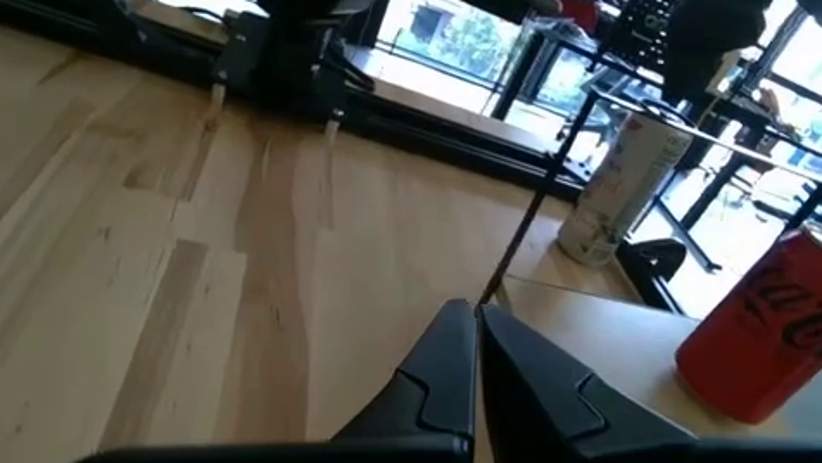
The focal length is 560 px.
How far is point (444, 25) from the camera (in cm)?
343.5
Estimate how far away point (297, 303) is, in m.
0.347
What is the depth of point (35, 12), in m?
0.466
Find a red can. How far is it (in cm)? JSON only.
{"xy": [807, 299], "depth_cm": 30.0}
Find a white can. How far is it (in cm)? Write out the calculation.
Position in the image: (650, 144)
Edge pixels: (597, 167), (647, 201)
Span in the image = √((647 - 597)² + (201 - 167)²) = 60 px
Real span ≈ 5.3 cm
Depth = focal length · real span / span in the image = 560 · 5.3 / 60 = 49.5 cm
